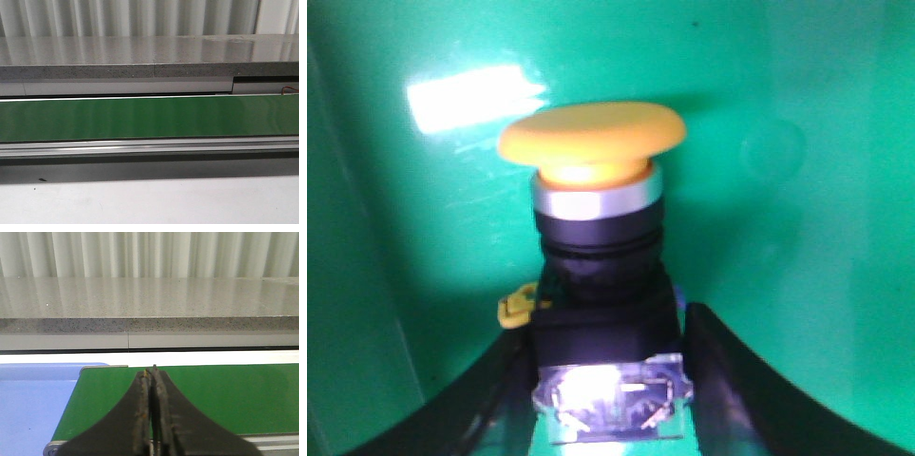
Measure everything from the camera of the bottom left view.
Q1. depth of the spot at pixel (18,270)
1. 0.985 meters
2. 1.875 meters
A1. 1

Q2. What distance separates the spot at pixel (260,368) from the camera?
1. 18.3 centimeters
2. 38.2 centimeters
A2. 2

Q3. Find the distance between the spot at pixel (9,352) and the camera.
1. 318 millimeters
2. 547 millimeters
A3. 2

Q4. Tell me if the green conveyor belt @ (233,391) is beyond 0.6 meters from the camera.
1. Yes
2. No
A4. 2

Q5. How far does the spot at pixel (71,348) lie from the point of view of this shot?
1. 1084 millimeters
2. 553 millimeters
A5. 2

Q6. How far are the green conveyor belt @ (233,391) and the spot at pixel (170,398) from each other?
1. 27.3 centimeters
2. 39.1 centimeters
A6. 1

